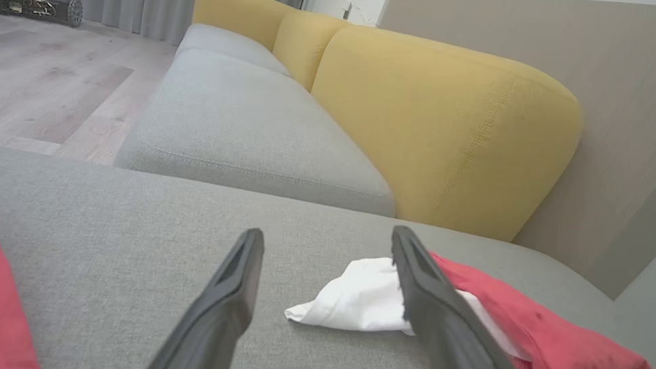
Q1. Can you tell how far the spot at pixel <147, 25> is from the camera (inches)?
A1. 122.7 in

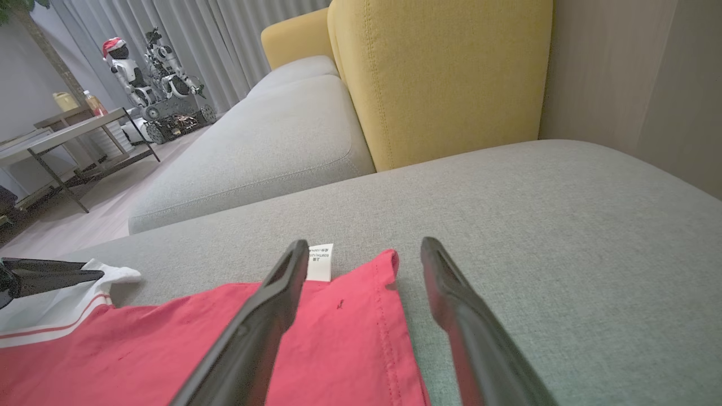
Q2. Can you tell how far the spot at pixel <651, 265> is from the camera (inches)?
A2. 7.2 in

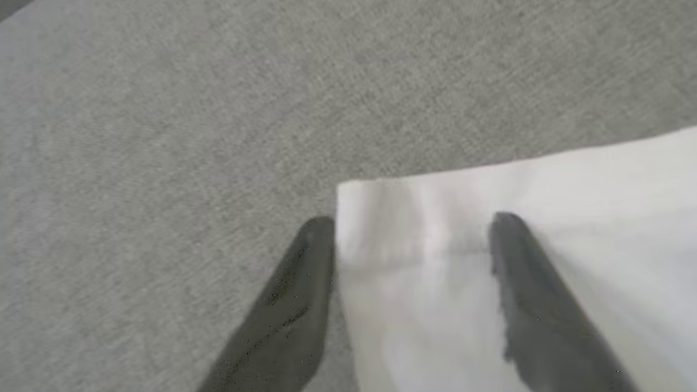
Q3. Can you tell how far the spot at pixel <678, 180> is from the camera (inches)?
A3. 3.6 in

